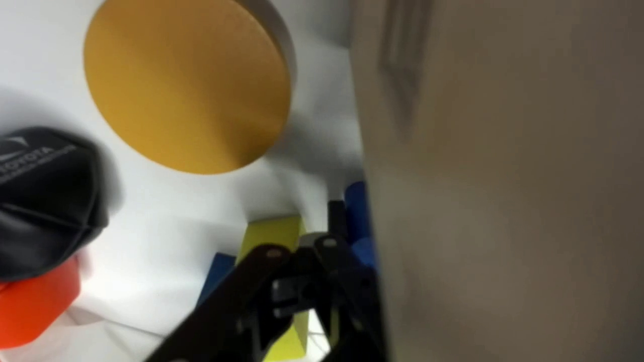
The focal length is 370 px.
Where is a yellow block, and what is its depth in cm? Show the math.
Location: (186, 67)
Opposite edges: (89, 86), (290, 86)
Size in the image = 290 − 89 = 201 px
Actual size ≈ 6.8 cm
Distance = focal length × actual size ÷ size in the image = 370 × 6.8 ÷ 201 = 12.5 cm
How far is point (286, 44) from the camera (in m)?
0.136
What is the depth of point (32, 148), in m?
0.144
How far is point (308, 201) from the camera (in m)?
0.178
